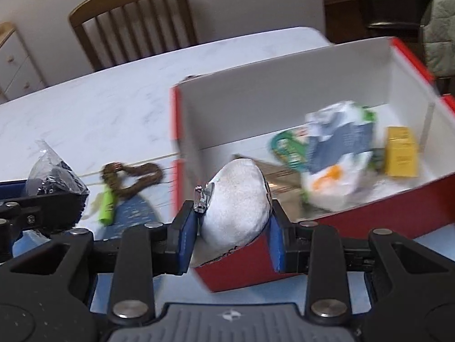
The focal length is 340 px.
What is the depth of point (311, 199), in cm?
30.8
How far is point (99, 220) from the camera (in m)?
0.386
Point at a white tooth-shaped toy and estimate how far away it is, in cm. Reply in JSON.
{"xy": [239, 207], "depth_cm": 12.5}
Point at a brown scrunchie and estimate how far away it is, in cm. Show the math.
Position in the image: (151, 174)
Edge pixels: (107, 186), (153, 163)
Size in pixels = √((153 - 107)² + (186 - 163)²) = 51 px
Real size ≈ 6.9 cm
Distance = focal length × real size / size in pixels = 340 × 6.9 / 51 = 46.0 cm
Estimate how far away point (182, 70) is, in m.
0.618
